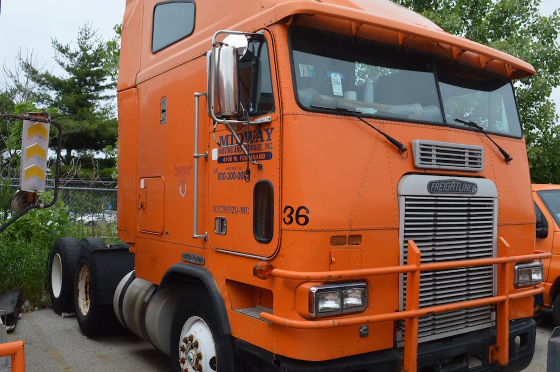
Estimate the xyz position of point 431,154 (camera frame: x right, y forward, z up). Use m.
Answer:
(1.07, 3.93, 0.22)

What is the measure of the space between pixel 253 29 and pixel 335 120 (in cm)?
94

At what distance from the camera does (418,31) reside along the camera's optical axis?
3959mm

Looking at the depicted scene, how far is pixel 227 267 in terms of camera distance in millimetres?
4087

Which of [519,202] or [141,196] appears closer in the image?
[519,202]

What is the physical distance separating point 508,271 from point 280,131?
2041mm

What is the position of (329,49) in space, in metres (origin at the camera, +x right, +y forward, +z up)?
(0.34, 3.80, 0.93)

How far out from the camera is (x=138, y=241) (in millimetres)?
5666

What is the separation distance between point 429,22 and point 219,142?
2.40 meters

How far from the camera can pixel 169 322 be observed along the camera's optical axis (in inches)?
198

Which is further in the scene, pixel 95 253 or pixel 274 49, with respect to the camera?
pixel 95 253

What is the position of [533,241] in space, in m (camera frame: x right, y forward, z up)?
(2.13, 4.64, -0.47)

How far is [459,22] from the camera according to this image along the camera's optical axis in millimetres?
12914

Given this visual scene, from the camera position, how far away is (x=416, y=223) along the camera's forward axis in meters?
3.84

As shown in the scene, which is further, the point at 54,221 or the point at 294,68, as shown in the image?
the point at 54,221

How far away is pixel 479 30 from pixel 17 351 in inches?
532

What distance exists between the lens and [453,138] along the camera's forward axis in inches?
163

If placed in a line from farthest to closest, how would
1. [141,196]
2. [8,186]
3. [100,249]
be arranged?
[8,186] → [100,249] → [141,196]

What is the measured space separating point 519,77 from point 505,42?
27.4 ft

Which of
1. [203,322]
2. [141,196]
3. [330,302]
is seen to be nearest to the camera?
[330,302]

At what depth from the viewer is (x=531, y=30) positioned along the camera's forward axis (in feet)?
45.6

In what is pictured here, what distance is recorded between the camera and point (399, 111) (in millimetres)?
3958

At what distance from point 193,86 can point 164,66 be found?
756 millimetres
